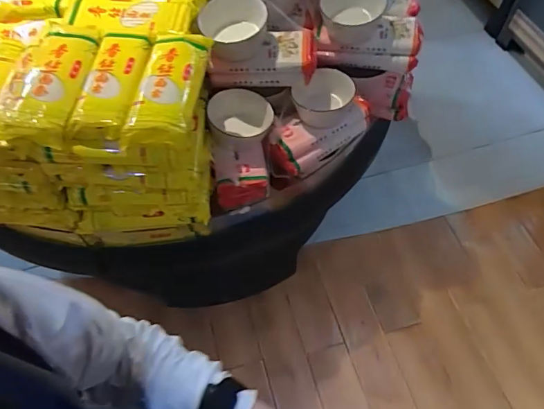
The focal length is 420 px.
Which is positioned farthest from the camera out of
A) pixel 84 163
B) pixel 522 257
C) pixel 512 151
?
pixel 512 151

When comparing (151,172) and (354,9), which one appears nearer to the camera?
(151,172)

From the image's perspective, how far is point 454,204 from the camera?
81.23 inches

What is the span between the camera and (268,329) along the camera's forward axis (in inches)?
66.07

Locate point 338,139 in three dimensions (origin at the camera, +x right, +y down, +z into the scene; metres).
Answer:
(0.167, -0.164, 1.069)

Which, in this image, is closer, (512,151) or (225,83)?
(225,83)

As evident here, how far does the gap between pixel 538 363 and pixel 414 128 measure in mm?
1185

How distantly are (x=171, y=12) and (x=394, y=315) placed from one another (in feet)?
4.148

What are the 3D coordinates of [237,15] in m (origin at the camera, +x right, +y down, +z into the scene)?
(-0.081, -0.438, 0.982)

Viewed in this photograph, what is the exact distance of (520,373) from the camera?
1542 mm

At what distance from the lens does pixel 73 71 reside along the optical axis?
30.90 inches

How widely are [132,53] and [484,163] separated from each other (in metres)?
1.886

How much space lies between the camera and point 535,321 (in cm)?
165.9

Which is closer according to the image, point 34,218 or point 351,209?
point 34,218

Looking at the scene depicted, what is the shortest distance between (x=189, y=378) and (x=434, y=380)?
1409mm

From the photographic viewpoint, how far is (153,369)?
0.439 meters

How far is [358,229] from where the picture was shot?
192.5 centimetres

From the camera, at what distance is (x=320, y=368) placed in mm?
1558

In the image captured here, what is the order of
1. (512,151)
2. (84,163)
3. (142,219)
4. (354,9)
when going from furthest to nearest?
(512,151) → (354,9) → (142,219) → (84,163)

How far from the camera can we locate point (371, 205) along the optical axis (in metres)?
2.002

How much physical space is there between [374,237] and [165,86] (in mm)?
1280

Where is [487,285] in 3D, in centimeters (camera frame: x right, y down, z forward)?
(87.8, 32.8, 172.1)

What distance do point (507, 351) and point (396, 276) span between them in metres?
0.481
